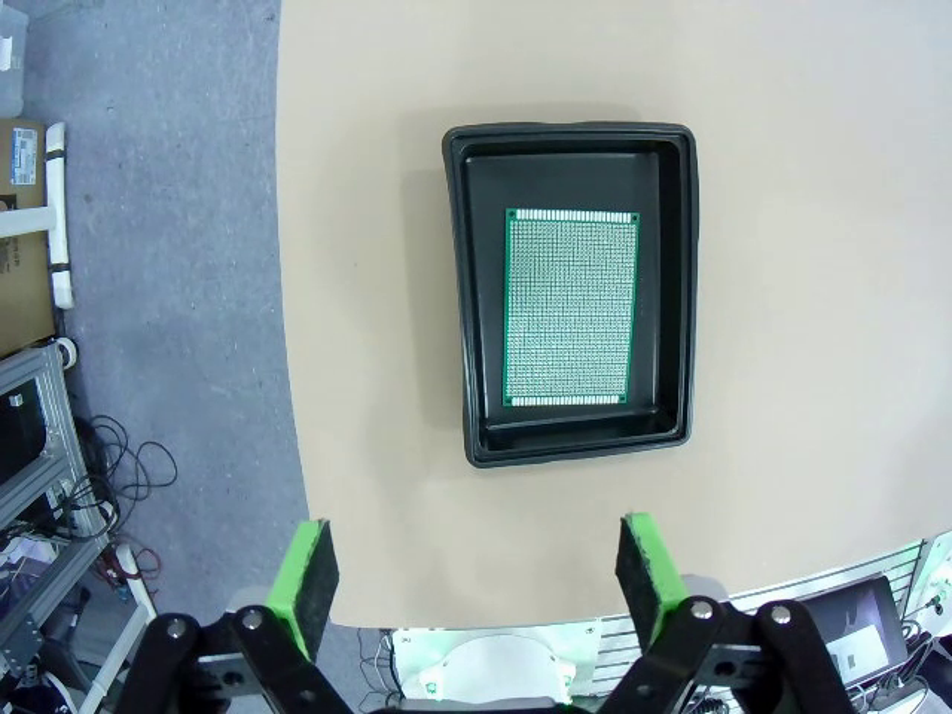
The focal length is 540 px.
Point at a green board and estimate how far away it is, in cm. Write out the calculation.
Location: (570, 259)
Edge pixels: (569, 405), (572, 210)
Size in pixels = √((572 − 569)² + (405 − 210)²) = 195 px
Actual size ≈ 11.9 cm
Depth = focal length × actual size ÷ size in pixels = 540 × 11.9 ÷ 195 = 33.0 cm
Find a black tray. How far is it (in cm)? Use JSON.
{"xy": [586, 167], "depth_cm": 29.0}
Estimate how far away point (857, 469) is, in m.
0.371
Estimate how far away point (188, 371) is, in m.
1.194
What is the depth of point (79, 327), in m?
1.137
